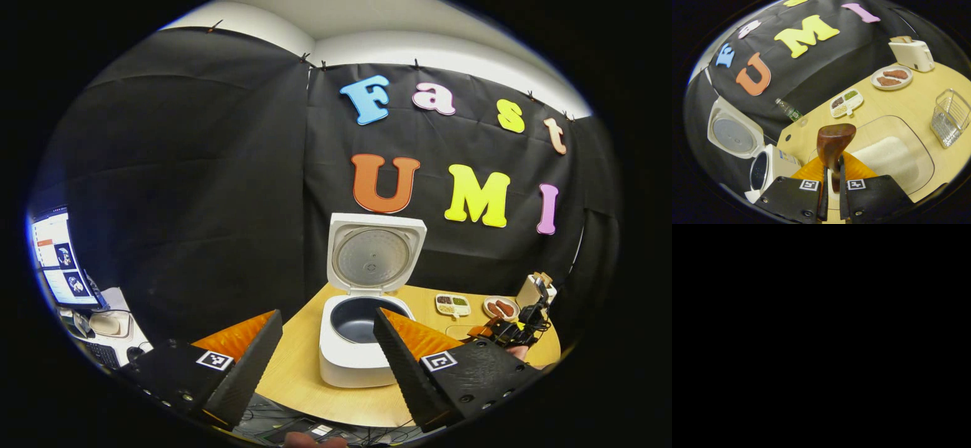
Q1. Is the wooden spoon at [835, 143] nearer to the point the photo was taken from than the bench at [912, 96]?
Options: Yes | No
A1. Yes

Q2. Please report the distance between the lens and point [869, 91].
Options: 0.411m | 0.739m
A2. 0.411m

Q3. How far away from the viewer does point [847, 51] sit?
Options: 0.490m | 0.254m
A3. 0.490m

